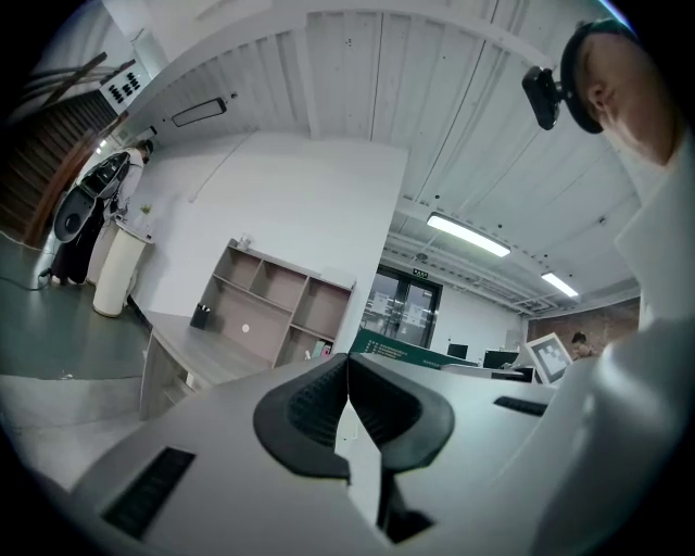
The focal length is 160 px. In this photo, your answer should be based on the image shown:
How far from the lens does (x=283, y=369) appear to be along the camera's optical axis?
0.267 ft

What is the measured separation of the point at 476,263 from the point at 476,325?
192.0 cm

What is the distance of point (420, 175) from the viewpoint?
167.6 cm

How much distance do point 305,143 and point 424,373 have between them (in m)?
2.079

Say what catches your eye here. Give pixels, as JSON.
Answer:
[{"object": "shelf", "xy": [272, 308]}]

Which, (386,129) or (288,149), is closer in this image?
(386,129)

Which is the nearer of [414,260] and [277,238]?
[277,238]

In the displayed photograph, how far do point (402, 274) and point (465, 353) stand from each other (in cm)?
215.1

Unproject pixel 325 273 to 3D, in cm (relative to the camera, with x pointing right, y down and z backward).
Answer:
(-13.1, -2.1, -99.6)

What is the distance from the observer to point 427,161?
1476 millimetres

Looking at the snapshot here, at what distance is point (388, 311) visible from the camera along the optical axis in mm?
3639

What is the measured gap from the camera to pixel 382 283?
3.812 metres

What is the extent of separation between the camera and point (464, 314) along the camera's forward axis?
11.640ft

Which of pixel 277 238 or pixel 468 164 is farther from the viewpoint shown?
pixel 468 164

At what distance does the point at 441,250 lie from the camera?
2.653 metres

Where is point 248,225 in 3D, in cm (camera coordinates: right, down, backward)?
(-76.5, -39.9, -113.3)

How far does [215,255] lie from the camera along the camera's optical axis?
3.482 ft

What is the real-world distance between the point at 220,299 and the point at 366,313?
9.975 ft
